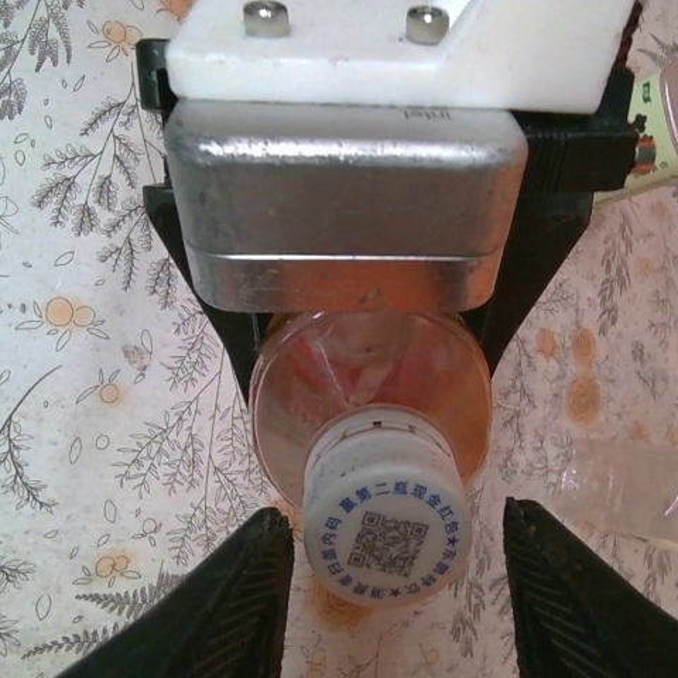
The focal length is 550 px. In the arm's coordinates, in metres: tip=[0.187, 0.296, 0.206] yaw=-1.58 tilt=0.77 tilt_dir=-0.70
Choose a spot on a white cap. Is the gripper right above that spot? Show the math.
White cap: at (387, 524)
Spot straight below the gripper: (397, 528)
Error right in the picture ≈ -0.004 m
Error up in the picture ≈ 0.002 m
Picture right, in the arm's axes = (cos(yaw), sin(yaw)) = (cos(-1.58), sin(-1.58)) = (-0.009, -1.000)
Picture up, in the arm's axes = (-sin(yaw), cos(yaw)) = (1.000, -0.009)
Move = error right × picture right + error up × picture up = -0.004 × (-0.009, -1.000) + 0.002 × (1.000, -0.009) = (0.002, 0.004) m
New position = tip + move = (0.187, 0.296) + (0.002, 0.004) = (0.189, 0.300) m
Length of the move = √(0.002² + 0.004²) = 0.004 m
Lined up (within 0.02 m)? 0.004 < 0.02, so yes
